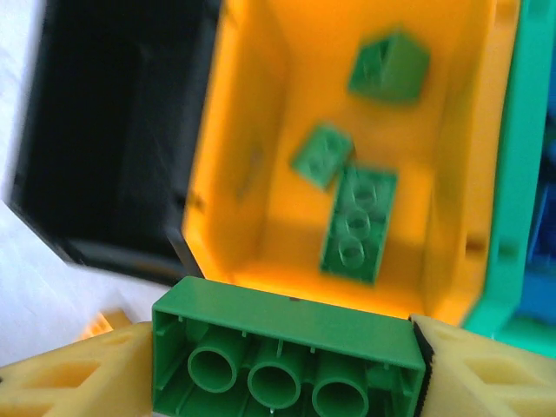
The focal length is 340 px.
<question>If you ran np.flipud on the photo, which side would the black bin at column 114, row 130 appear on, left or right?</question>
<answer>Left.</answer>
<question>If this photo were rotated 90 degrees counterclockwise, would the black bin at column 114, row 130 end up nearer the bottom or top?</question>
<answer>Bottom.</answer>
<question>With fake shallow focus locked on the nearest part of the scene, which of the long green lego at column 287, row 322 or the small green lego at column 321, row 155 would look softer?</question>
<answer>The small green lego.</answer>
